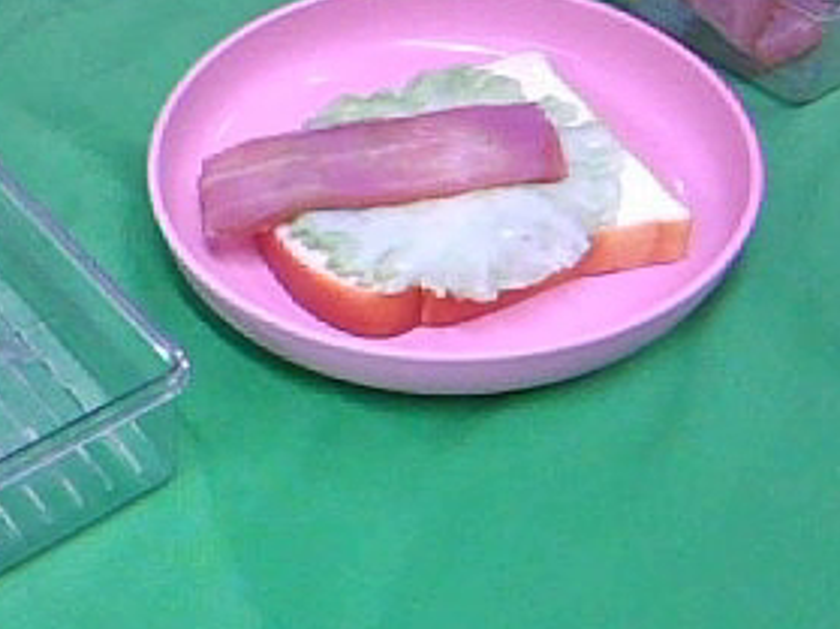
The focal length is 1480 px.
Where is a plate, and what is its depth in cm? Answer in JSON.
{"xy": [347, 40], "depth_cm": 58.2}
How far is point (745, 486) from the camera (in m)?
0.45
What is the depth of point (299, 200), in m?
0.51
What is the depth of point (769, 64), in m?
0.57
